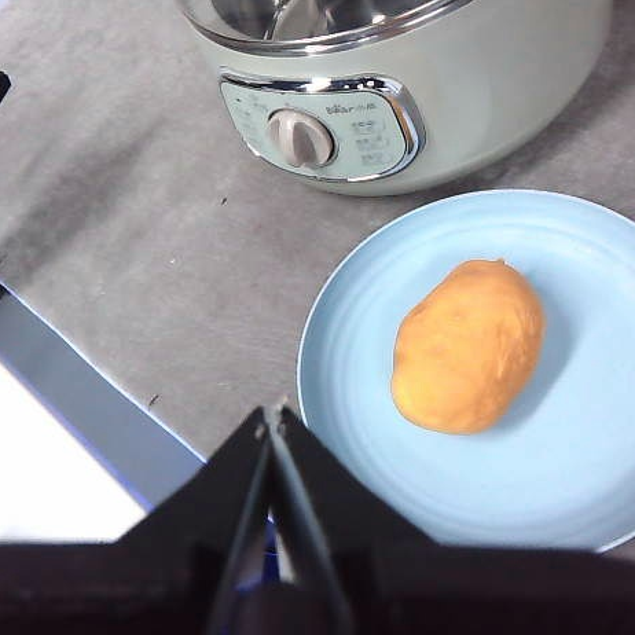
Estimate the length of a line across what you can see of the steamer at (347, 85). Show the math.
Actual size ≈ 20.4 cm
Endpoints: (219, 85), (580, 85)
Size in pixels = 580 - 219 = 361 px
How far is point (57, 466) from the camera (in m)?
0.412
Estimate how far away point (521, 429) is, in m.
0.310
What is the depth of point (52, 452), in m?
0.418
